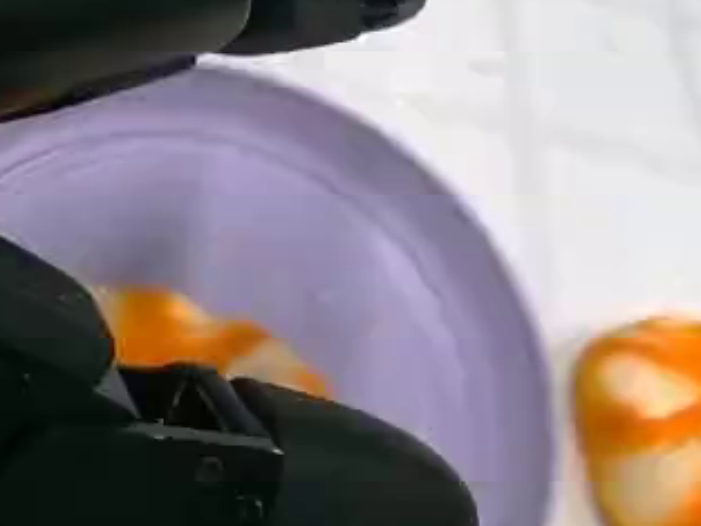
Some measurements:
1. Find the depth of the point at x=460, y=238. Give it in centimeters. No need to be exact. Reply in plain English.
28 cm or so.
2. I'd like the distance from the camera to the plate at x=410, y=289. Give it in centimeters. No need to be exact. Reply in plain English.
It's roughly 28 cm from the lens.
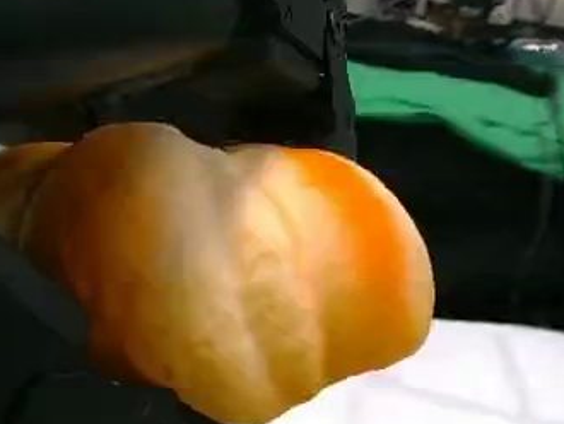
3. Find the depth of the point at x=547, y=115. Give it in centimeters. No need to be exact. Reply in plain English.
72 cm or so.
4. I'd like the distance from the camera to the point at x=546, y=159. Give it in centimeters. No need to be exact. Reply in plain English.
It's roughly 61 cm from the lens.
